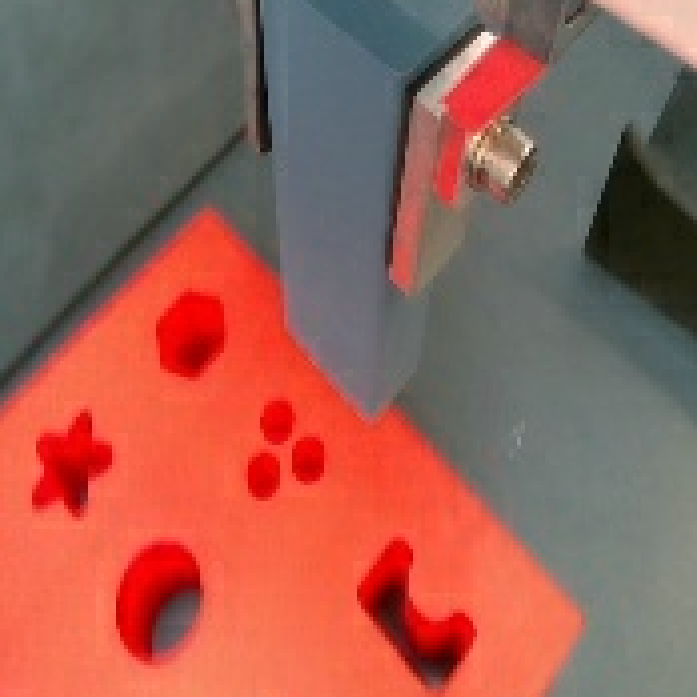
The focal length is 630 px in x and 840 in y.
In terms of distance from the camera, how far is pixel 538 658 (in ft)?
0.79

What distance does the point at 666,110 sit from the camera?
0.39 m

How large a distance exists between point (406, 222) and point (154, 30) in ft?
1.02

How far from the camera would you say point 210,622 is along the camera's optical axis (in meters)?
0.25

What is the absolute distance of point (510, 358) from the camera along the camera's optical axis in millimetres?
349

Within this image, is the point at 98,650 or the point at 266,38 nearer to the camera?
the point at 266,38

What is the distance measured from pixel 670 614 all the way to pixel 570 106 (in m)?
0.25

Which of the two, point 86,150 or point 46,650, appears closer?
point 46,650

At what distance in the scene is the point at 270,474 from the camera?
0.923ft

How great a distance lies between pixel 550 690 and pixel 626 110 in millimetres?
285

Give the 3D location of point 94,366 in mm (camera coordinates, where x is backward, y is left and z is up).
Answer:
(-295, 122, -6)

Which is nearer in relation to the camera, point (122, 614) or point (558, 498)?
point (122, 614)

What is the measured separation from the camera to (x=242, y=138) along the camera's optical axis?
1.382 ft

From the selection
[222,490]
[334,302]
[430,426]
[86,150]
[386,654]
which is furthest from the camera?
[86,150]

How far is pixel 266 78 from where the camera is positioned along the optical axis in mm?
135

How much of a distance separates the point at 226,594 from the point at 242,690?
1.11 inches

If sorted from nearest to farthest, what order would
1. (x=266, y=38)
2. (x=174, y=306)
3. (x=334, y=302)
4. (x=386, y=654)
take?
(x=266, y=38)
(x=334, y=302)
(x=386, y=654)
(x=174, y=306)

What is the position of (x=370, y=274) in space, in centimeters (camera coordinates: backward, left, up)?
(-14.8, -0.5, 1.3)

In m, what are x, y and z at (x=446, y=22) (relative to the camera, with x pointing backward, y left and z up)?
(-0.110, -0.017, 0.043)

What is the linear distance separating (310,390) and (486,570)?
3.71 inches

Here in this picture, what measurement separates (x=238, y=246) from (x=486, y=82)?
0.23 meters

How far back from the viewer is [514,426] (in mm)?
333

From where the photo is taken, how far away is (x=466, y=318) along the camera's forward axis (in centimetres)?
36.0
